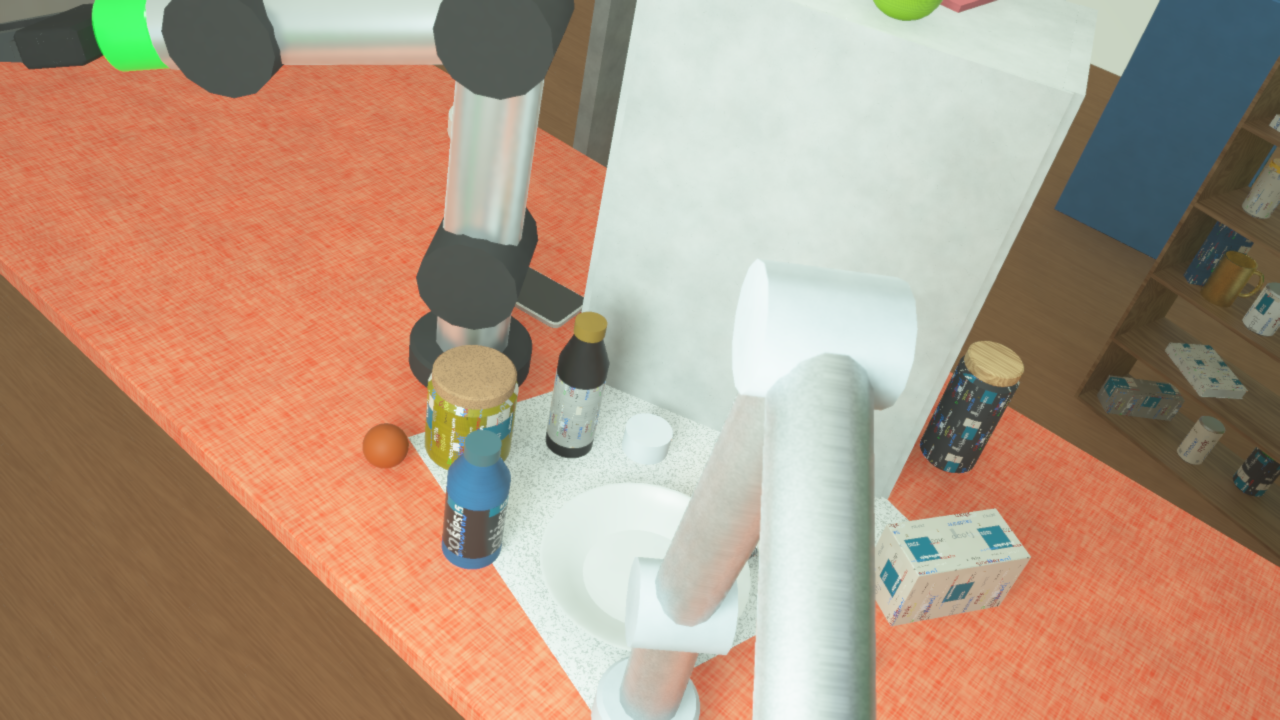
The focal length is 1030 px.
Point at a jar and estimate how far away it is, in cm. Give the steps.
Pixel: (971, 406)
Endpoints: (940, 469), (1003, 345)
Apparent size = √((1003 - 940)² + (469 - 345)²) = 139 px
Physical size ≈ 15.0 cm
Distance from the camera = focal length × physical size / apparent size = 1030 × 15.0 / 139 = 111.2 cm
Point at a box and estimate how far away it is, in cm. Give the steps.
Pixel: (946, 566)
Endpoints: (943, 516), (958, 613)
Apparent size = √((958 - 943)² + (613 - 516)²) = 98 px
Physical size ≈ 9.2 cm
Distance from the camera = focal length × physical size / apparent size = 1030 × 9.2 / 98 = 96.7 cm
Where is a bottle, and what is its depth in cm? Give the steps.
Pixel: (578, 388)
Endpoints: (555, 380), (603, 389)
Apparent size = √((603 - 555)² + (389 - 380)²) = 49 px
Physical size ≈ 4.6 cm
Distance from the camera = focal length × physical size / apparent size = 1030 × 4.6 / 49 = 96.7 cm
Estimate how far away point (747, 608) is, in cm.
92.9
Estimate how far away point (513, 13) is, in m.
0.81
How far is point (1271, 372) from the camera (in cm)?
312.8
